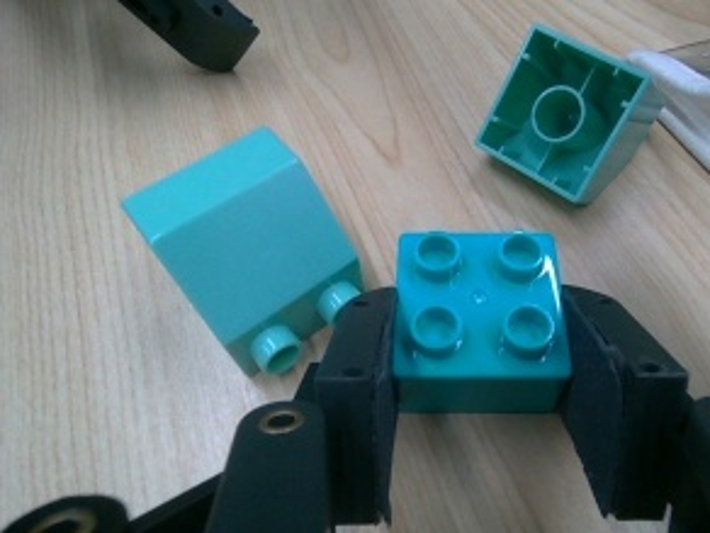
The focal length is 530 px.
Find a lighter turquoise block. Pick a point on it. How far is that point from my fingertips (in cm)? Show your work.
Where the fingertips would meet: at (476, 323), depth ≈ 11.2 cm
Lighter turquoise block: at (239, 242), depth ≈ 9.8 cm
Ahead = object depth - fingertip depth = 9.8 - 11.2 = -1.4 cm
Right of the fingertips ≈ -4.5 cm
Down from the fingertips ≈ -1.6 cm
Total distance = √(ahead² + right² + down²) = √((-1.4)² + (-4.5)² + (-1.6)²) = 5.0 cm
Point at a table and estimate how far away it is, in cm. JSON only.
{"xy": [64, 400], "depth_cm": 10.9}
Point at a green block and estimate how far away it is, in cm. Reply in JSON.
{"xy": [562, 113], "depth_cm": 13.0}
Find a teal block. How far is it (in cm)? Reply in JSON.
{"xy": [480, 320], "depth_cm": 8.8}
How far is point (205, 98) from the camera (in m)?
0.16
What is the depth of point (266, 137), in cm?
10.5
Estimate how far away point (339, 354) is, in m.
0.07
